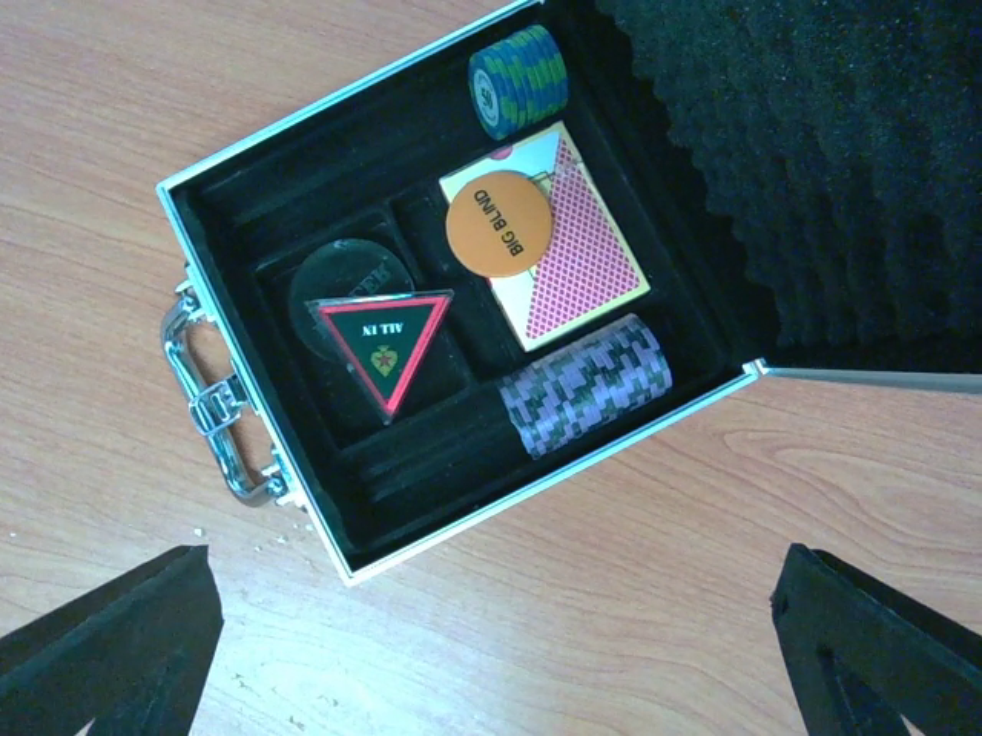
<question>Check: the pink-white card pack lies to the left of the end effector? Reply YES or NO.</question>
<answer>NO</answer>
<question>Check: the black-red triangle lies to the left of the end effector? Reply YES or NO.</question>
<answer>YES</answer>
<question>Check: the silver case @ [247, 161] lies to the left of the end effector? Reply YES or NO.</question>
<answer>YES</answer>
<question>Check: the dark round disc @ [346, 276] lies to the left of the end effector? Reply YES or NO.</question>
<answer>YES</answer>
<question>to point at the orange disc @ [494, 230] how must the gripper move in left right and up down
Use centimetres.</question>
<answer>Move 0.3cm left and 0.9cm up to align with the orange disc @ [494, 230].</answer>
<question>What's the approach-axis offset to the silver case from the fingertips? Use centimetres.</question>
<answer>Estimated 22.3cm.</answer>
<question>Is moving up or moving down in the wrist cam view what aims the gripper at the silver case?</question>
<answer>The answer is up.</answer>
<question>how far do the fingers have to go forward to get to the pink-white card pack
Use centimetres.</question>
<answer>About 19.9cm.</answer>
